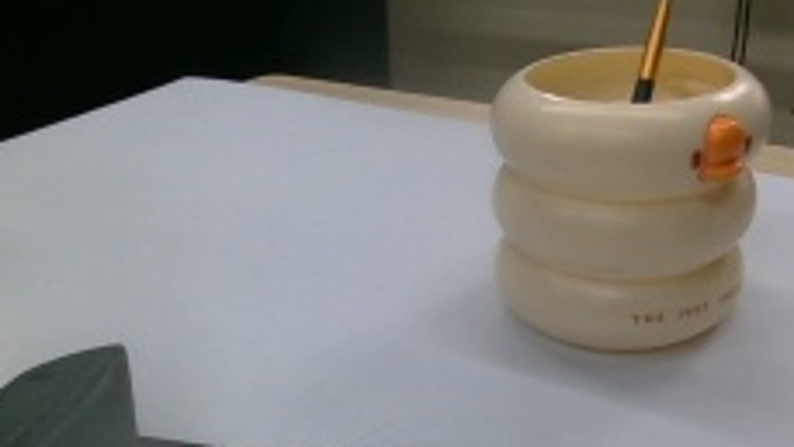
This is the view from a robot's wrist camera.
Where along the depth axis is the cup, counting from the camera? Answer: 25.6 cm
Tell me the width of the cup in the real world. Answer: 9.6 cm
